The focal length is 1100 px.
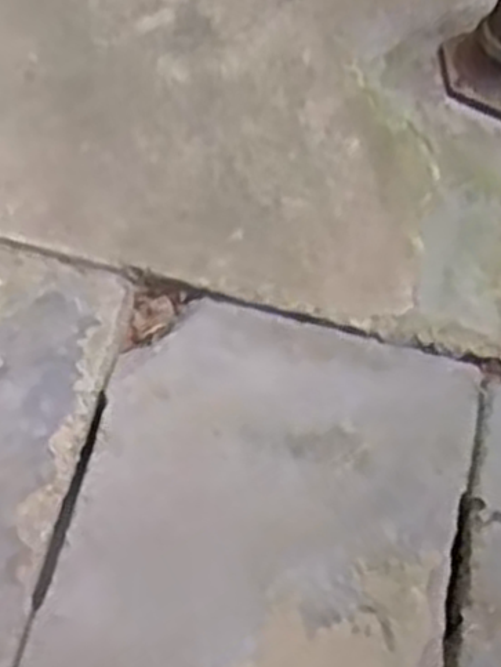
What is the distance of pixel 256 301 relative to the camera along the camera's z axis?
156.1cm

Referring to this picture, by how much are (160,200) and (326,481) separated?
20.31 inches

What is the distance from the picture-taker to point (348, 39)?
1.855 metres

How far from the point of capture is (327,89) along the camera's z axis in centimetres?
180.3

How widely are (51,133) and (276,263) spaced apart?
0.408 metres

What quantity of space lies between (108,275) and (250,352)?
0.234m

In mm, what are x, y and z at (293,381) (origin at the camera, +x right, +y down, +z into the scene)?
(56, 66, 1476)

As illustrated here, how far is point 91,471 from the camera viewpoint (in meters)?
1.357

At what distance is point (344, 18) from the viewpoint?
1892 millimetres

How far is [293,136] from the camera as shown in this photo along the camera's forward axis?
1.738 metres

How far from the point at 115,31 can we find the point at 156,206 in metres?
0.382

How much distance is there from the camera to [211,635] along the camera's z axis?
1253 millimetres

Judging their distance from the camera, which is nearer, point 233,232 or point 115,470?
point 115,470

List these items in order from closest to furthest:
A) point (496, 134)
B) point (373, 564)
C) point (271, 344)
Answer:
point (373, 564), point (271, 344), point (496, 134)

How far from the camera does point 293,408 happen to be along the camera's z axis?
1.454 meters

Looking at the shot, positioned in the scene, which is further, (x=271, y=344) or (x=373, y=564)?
(x=271, y=344)

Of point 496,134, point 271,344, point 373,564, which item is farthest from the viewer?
point 496,134

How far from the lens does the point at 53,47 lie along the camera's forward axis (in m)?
1.814

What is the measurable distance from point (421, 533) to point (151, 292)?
1.665ft

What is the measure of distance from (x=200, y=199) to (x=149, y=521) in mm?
539

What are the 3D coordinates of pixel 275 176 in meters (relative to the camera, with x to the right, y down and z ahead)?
(0.036, -0.235, 1.692)

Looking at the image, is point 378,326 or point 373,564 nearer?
point 373,564

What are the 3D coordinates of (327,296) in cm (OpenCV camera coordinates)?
(10.8, -5.1, 158.1)
